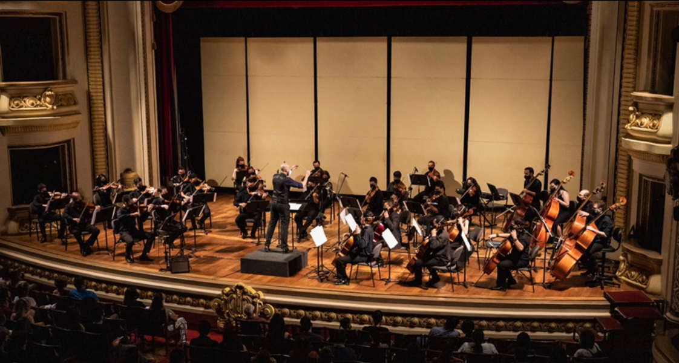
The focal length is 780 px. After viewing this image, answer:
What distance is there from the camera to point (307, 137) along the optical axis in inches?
659

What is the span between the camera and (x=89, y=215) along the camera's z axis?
508 inches

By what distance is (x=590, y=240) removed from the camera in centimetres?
1057

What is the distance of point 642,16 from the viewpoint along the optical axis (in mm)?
11312

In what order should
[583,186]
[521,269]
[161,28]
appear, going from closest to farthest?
1. [521,269]
2. [583,186]
3. [161,28]

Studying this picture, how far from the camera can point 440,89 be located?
51.0 ft

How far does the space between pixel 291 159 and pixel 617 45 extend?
746cm

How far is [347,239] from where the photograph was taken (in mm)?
10984

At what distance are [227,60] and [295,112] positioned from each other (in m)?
1.93

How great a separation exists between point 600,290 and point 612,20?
167 inches

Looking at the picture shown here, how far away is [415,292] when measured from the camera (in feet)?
35.3

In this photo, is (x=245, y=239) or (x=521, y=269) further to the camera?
(x=245, y=239)

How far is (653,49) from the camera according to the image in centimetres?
1103

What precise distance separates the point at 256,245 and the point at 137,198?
2128 mm

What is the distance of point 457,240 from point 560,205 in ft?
6.92

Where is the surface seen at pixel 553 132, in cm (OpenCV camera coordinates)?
(409, -93, 1483)

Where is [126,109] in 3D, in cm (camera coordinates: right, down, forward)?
(-431, -146, 1570)

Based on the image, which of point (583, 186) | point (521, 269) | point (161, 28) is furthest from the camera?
point (161, 28)

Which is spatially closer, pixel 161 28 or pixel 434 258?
pixel 434 258

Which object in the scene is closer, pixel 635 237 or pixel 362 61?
pixel 635 237

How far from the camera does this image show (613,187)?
1223cm

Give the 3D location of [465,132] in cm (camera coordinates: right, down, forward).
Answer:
(252, -98, 1548)

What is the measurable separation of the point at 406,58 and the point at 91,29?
6.25 m
